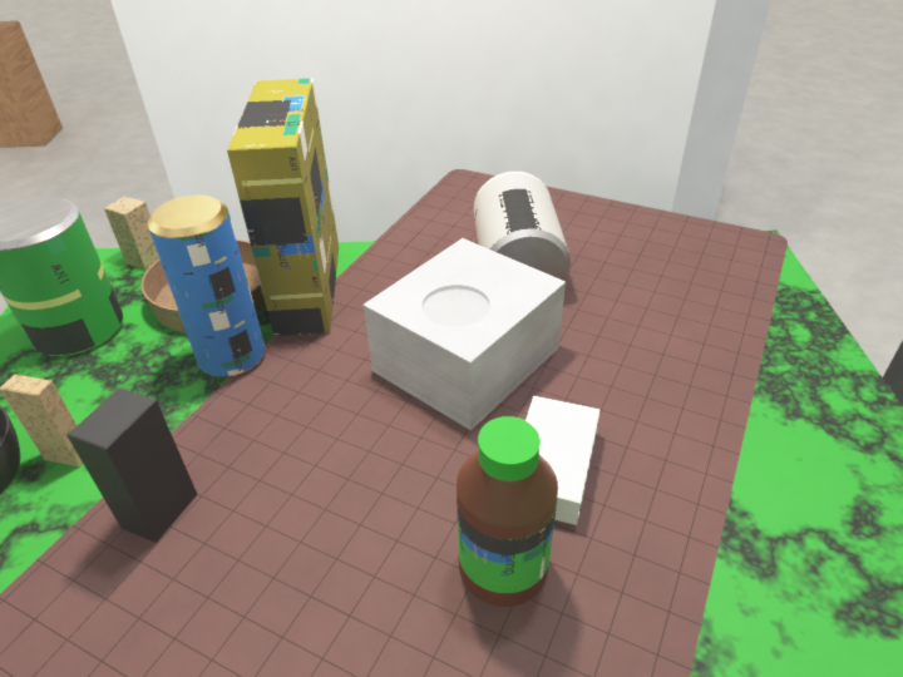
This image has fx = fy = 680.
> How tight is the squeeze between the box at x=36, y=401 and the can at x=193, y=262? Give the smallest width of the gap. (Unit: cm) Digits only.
9.5
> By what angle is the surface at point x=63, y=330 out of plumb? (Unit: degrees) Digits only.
0
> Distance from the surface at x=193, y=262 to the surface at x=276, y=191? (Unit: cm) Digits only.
7.7
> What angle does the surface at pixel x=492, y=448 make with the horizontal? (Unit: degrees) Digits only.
1
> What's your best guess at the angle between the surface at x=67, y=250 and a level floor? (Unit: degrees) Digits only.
90
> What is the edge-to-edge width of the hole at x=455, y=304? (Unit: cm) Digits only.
5.0
